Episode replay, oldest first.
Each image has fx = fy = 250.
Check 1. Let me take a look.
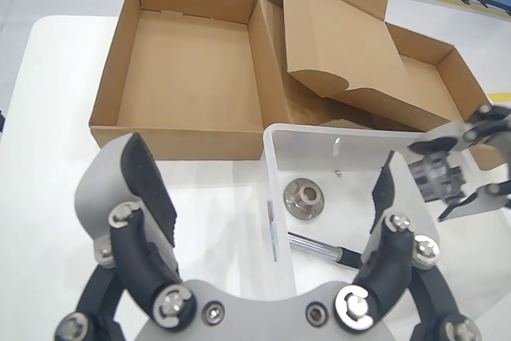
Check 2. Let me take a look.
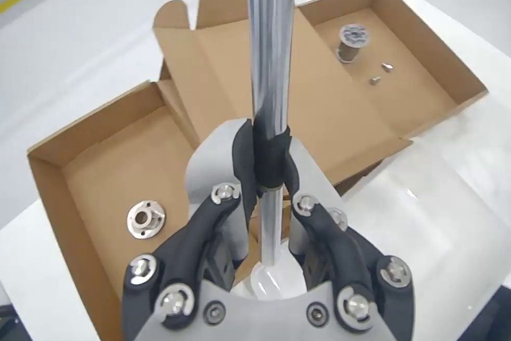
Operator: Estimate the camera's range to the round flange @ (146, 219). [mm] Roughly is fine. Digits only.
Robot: 382
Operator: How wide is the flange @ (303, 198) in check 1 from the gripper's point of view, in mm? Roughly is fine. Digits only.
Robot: 57
